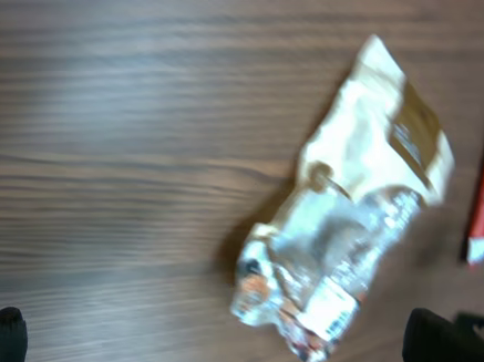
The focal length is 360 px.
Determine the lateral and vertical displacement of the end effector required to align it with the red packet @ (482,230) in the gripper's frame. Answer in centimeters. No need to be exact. right by 28 centimetres, down by 12 centimetres
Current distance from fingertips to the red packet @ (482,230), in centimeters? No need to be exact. about 39 centimetres
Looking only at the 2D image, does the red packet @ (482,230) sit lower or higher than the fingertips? higher
